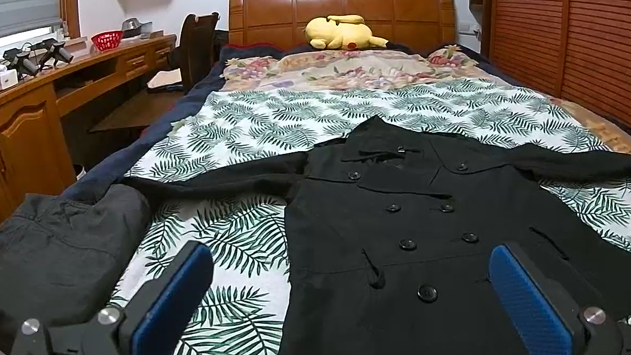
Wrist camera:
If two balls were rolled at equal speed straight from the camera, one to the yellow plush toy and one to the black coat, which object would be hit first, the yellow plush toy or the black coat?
the black coat
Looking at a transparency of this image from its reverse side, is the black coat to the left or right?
left
